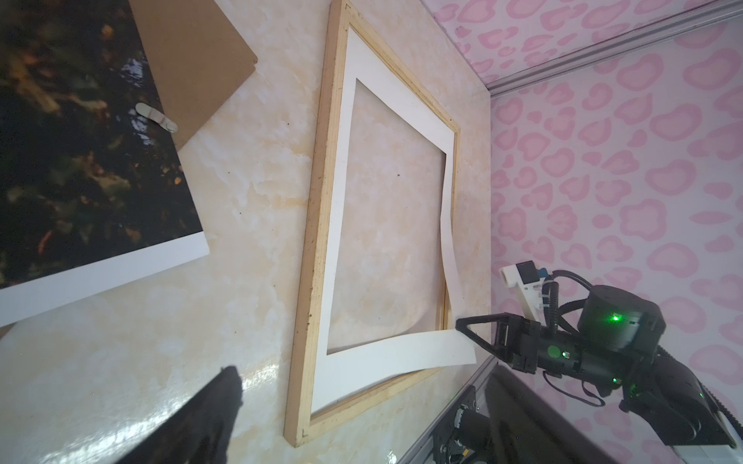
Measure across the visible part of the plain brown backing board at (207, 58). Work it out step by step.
True size ≈ 8.0 cm
Edges: (153, 75), (248, 46)
Apparent size = √((248 − 153)² + (75 − 46)²) = 99 px
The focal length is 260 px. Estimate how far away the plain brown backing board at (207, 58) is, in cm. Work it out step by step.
Depth = focal length × true size ÷ apparent size = 260 × 8.0 ÷ 99 = 21.0 cm
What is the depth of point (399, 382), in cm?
38.6
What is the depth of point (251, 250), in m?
0.228
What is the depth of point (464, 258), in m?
0.597
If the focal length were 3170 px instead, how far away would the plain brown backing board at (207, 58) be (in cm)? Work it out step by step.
Depth = focal length × true size ÷ apparent size = 3170 × 8.0 ÷ 99 = 256.2 cm
